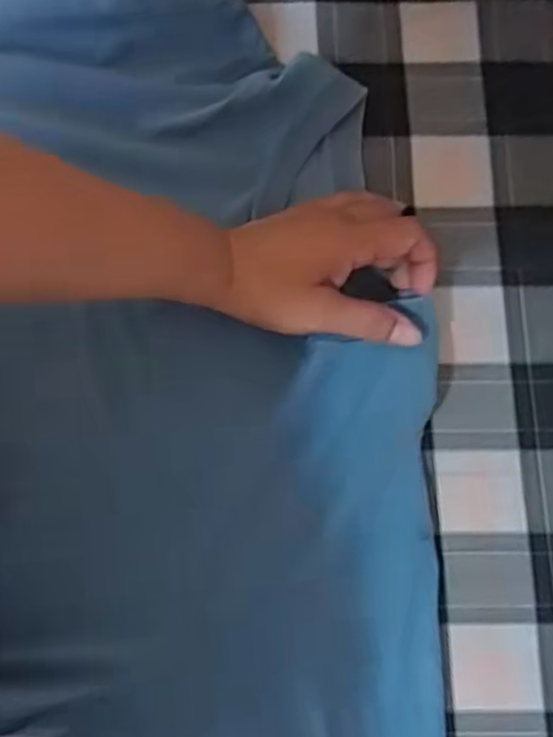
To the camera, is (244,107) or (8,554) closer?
(8,554)

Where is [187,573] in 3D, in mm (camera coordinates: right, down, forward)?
(-52, 118, 421)

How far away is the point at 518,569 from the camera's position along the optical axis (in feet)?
1.472

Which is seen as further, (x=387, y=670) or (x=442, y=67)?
(x=442, y=67)

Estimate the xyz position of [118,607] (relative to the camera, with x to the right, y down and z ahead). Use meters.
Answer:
(-0.091, 0.136, 0.413)

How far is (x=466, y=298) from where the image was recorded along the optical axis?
1.565 ft

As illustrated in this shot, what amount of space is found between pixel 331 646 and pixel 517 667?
4.19 inches

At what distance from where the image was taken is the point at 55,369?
42.5cm

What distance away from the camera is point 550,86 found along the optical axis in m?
0.511

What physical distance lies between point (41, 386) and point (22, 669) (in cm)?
15.9

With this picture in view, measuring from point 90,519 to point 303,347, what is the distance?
0.517 feet

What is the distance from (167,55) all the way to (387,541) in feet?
1.063

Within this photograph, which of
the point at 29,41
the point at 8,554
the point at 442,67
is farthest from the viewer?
the point at 442,67

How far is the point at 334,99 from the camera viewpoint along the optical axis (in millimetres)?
478

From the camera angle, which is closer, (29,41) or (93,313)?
(93,313)

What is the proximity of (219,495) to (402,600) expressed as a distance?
4.69 inches

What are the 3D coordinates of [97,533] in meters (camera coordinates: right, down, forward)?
(-0.105, 0.096, 0.421)

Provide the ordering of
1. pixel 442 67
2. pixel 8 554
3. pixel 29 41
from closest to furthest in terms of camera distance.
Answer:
1. pixel 8 554
2. pixel 29 41
3. pixel 442 67

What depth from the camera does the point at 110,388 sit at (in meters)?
0.427

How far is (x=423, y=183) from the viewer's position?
0.493m

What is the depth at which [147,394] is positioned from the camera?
42.9cm

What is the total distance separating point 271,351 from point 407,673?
7.76 inches

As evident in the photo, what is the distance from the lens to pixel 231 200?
18.76 inches
